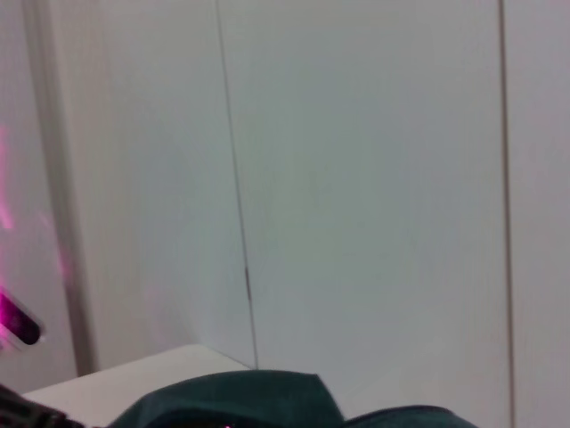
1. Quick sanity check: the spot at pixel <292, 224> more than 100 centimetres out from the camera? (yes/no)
no
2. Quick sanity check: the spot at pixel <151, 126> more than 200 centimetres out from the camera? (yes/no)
no
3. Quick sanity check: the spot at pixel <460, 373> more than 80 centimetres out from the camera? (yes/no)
no
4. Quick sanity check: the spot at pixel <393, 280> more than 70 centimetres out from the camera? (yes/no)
no
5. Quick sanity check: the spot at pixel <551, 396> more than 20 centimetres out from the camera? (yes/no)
yes
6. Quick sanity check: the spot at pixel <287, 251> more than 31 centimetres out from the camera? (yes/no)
yes
